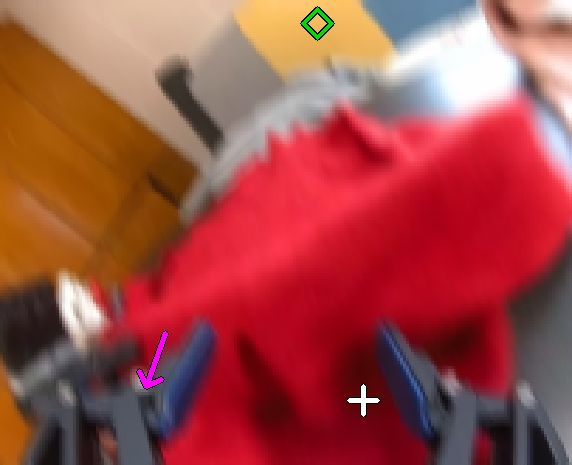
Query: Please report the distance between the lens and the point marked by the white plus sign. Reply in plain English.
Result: 4.6 in, roughly.
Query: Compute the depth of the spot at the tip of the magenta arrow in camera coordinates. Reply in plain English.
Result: Somewhere near 2.6 in.
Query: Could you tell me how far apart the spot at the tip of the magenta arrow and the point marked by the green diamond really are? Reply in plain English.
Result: Around 37.8 in.
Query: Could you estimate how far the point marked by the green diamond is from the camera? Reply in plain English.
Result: That's 27.5 in.
